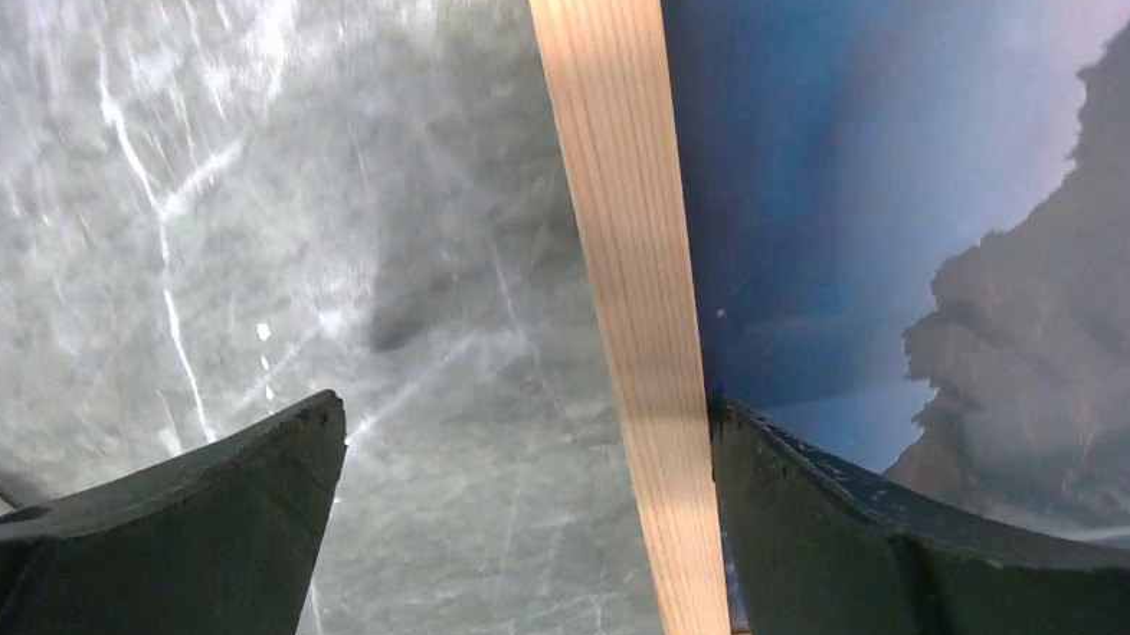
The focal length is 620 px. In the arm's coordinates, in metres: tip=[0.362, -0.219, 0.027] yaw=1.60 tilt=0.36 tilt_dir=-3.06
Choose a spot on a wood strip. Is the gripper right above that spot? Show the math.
Wood strip: pixel (598, 20)
Going straight down, the gripper lands at: (530, 371)
Offset right in the image ≈ 0.012 m
Offset up in the image ≈ 0.084 m
Image right, in the arm's axes = (cos(yaw), sin(yaw)) = (cos(1.60), sin(1.60)) = (-0.029, 1.000)
Image up, in the arm's axes = (-sin(yaw), cos(yaw)) = (-1.000, -0.029)
Move = offset right * image right + offset up * image up = 0.012 * (-0.029, 1.000) + 0.084 * (-1.000, -0.029) = (-0.084, 0.010) m
Target = tip + move = (0.362, -0.219) + (-0.084, 0.010) = (0.278, -0.209) m
Length of the move = sqrt((-0.084)^2 + 0.010^2) = 0.085 m
Lined up (within 0.02 m)? 0.085 >= 0.02, so no
